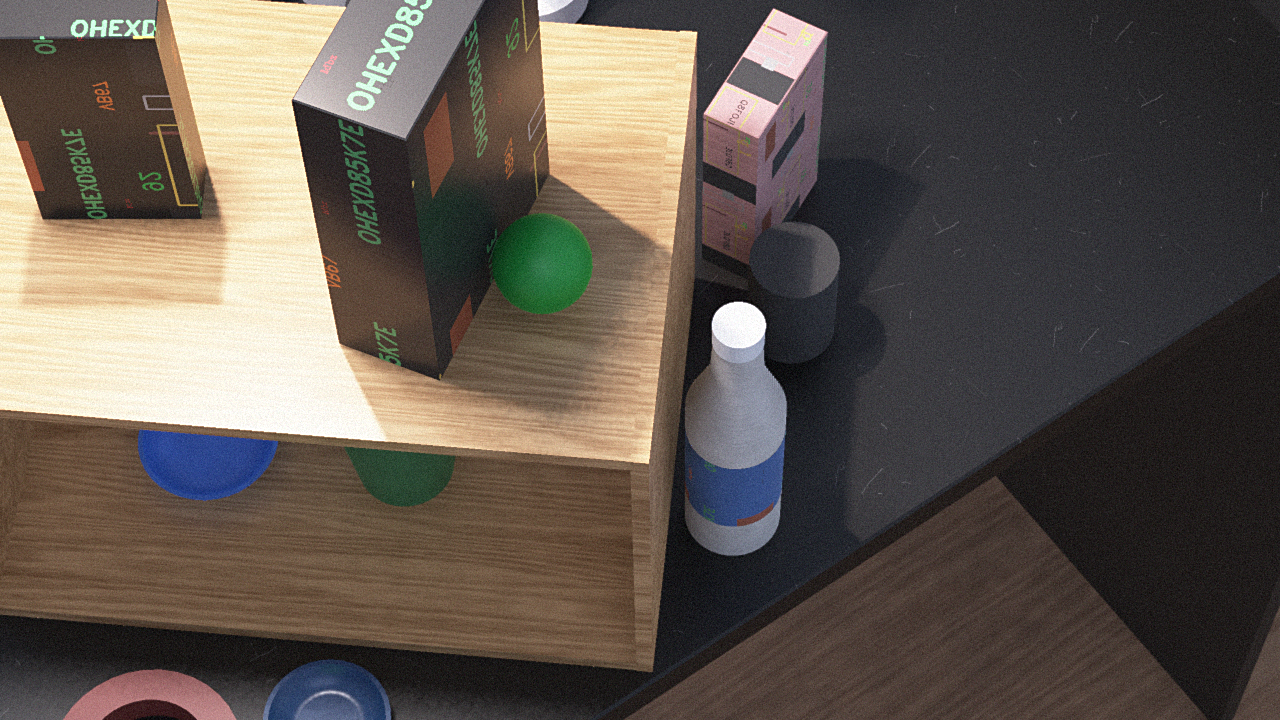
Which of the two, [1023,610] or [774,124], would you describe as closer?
[774,124]

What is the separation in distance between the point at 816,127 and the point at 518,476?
11.85 inches

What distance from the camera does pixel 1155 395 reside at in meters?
2.508

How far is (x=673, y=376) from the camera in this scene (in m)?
1.762

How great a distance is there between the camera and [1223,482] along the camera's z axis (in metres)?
2.485

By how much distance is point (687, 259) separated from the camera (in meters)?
1.820

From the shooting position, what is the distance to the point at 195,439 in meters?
1.870

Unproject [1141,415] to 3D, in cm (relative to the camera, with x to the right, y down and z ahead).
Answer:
(43.5, 4.8, 255.3)

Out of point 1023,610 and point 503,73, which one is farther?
point 1023,610

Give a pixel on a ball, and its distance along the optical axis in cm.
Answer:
(542, 263), 157.1 cm

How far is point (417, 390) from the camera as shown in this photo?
1591 mm

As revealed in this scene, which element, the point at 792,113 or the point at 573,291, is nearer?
the point at 573,291

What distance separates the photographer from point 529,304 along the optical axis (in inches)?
62.37

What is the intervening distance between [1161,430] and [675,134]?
3.218 feet

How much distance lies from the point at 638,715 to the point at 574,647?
1003 millimetres

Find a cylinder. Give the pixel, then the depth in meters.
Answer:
[794,289], 1.842 meters

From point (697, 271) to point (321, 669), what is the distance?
37.2 cm

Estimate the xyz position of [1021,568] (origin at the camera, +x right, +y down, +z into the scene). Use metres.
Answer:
(0.371, 0.203, 2.861)

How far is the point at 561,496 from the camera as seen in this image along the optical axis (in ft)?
6.073
